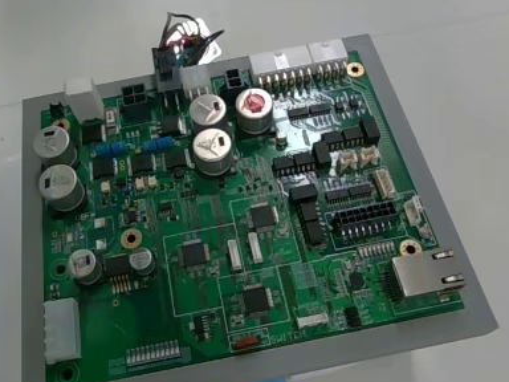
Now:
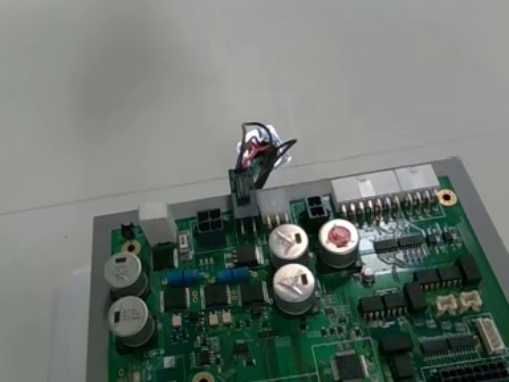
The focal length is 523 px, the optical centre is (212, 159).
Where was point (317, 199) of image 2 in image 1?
[235, 72]
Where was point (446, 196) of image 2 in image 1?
[354, 69]
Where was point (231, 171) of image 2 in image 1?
[154, 50]
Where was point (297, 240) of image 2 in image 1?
[216, 108]
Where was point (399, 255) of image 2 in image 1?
[310, 120]
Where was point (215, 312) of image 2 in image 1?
[141, 177]
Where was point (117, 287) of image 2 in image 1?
[46, 157]
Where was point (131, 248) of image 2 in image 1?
[61, 125]
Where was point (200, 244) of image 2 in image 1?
[126, 119]
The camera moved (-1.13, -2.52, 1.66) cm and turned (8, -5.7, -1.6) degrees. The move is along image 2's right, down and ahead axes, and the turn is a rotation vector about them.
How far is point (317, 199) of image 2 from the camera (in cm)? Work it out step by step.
Match in image 1: (235, 72)
Lens distortion: small
With the camera's turn undone = (235, 72) rotated by (-8, 5.7, 1.6) degrees = (288, 147)
Parallax in y = 147 - 199 = -52 px
Pixels from centre = 147 - 159 = -12 px
Depth = (focal length * move down - pixels from centre * move ahead) / parallax = (523 * (-2.52) - (-12) * 1.66) / (-52) = (-1317.96 - (-19.92)) / (-52) = -1298.04 / (-52) = 25.0 cm
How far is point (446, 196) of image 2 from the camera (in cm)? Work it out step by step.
Match in image 1: (354, 69)
Lens distortion: small
With the camera's turn undone = (354, 69) rotated by (-8, 5.7, 1.6) degrees = (411, 146)
Parallax in y = 146 - 196 = -50 px
Pixels from centre = 146 - 159 = -13 px
Depth = (focal length * move down - pixels from centre * move ahead) / parallax = (523 * (-2.52) - (-13) * 1.66) / (-50) = (-1317.96 - (-21.58)) / (-50) = -1296.38 / (-50) = 25.9 cm
